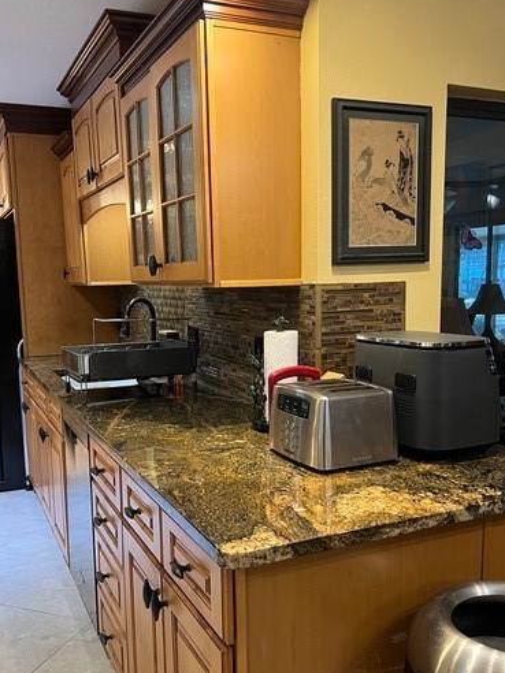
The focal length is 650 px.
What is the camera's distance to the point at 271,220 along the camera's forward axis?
2042mm

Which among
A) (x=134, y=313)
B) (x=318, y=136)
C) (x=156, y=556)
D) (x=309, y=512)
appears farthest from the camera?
(x=134, y=313)

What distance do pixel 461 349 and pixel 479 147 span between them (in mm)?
1115

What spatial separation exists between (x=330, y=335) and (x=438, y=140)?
74 cm

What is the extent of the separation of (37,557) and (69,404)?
1087 mm

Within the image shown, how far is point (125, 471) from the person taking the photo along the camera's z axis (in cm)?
176

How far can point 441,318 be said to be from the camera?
2.33m

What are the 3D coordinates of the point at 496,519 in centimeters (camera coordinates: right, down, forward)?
(53, 40, 141)

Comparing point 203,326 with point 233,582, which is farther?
point 203,326

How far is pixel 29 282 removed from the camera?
4108mm

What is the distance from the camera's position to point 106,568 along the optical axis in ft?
6.92

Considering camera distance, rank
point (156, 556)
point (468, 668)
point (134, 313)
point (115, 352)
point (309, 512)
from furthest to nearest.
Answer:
point (134, 313), point (115, 352), point (156, 556), point (309, 512), point (468, 668)

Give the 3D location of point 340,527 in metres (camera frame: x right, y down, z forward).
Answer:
(0.17, 0.36, 1.22)

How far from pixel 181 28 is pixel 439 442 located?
1.43 meters

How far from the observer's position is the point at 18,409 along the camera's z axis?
4227mm

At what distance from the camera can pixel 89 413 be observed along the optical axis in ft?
7.77

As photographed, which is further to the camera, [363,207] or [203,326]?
[203,326]

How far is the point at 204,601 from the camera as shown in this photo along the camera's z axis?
4.13 ft

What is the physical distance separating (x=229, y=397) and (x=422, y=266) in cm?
93

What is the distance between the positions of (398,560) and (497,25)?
1.77 metres

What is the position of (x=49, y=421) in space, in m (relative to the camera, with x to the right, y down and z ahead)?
(-0.98, 0.41, 3.12)

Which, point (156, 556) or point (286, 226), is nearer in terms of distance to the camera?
point (156, 556)

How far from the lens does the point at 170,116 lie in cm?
219
